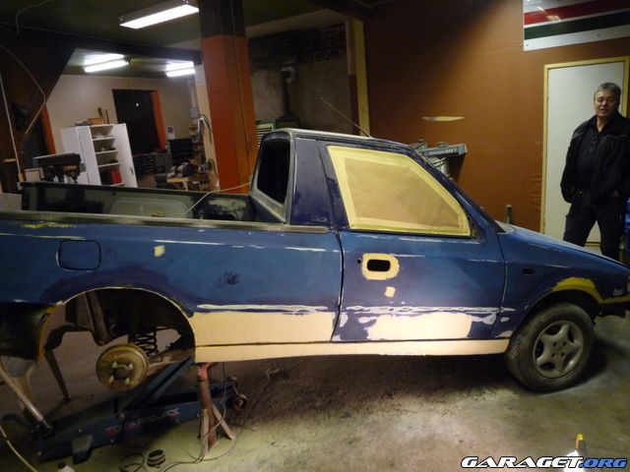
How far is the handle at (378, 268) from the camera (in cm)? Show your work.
Endpoints: (361, 266), (400, 266)
Real span ≈ 19.8 cm
Apparent span = 400 - 361 = 39 px
Focal length ≈ 450 px
Depth = focal length · real span / apparent span = 450 · 19.8 / 39 = 228.5 cm
